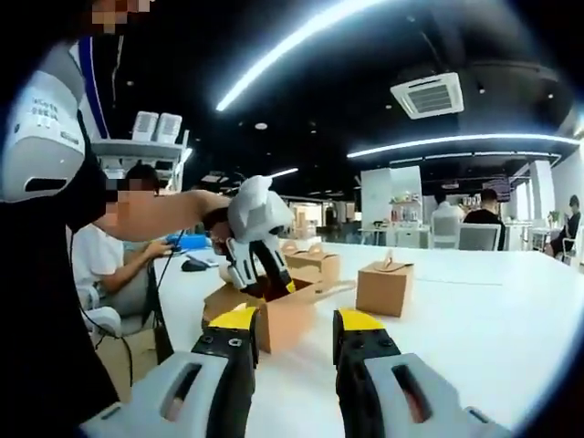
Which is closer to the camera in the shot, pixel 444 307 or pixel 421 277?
pixel 444 307

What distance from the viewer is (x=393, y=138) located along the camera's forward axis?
10.629ft

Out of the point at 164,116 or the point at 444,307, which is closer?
the point at 444,307

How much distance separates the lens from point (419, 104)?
179.6 centimetres

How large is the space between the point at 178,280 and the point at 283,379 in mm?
464

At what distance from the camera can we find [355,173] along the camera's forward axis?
18.100 feet

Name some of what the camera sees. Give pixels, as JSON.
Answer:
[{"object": "white table", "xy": [475, 310]}]

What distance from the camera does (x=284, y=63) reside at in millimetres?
1694

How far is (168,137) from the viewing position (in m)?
1.85

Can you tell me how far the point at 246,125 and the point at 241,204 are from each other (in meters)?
3.54

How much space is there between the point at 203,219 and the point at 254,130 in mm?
3603

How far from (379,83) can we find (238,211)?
8.645 ft

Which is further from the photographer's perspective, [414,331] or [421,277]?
[421,277]

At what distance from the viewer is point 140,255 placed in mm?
636

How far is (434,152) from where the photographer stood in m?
3.60

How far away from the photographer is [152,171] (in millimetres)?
735

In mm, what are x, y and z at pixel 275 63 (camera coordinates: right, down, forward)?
(-252, -1847, 1693)

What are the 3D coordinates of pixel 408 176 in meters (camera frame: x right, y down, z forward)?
(2.462, -0.969, 3.655)
